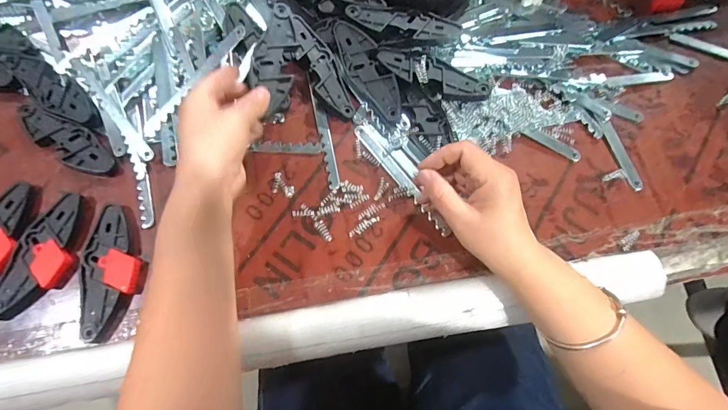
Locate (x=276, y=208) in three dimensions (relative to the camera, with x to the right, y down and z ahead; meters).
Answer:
(-0.087, 0.004, 0.396)

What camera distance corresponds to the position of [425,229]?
398mm

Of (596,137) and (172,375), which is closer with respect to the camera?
(172,375)

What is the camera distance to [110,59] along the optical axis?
1.409ft

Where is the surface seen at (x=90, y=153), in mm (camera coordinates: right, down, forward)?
(-277, -52, 396)

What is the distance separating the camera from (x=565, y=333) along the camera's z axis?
1.093 ft

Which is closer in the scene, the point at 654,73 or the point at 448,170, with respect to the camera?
the point at 448,170

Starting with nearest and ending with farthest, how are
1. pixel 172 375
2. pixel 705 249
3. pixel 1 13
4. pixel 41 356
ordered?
pixel 172 375
pixel 41 356
pixel 705 249
pixel 1 13

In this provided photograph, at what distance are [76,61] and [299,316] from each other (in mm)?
365

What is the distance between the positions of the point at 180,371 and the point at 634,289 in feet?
1.310

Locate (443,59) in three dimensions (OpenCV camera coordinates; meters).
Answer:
(0.088, -0.162, 0.453)

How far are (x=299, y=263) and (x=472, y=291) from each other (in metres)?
0.163

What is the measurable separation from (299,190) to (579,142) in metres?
0.301

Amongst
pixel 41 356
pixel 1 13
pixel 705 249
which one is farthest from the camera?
pixel 1 13

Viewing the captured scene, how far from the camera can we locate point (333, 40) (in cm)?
44.3

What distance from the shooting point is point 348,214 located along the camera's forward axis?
1.302 feet

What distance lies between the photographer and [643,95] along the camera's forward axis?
1.503 feet

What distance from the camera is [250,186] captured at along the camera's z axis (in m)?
0.404

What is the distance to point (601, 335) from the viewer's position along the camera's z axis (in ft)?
1.061

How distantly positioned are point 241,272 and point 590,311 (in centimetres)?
30.3

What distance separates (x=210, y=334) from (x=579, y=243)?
13.65 inches

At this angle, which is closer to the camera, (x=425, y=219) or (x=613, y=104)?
(x=425, y=219)

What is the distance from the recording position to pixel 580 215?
1.345 feet
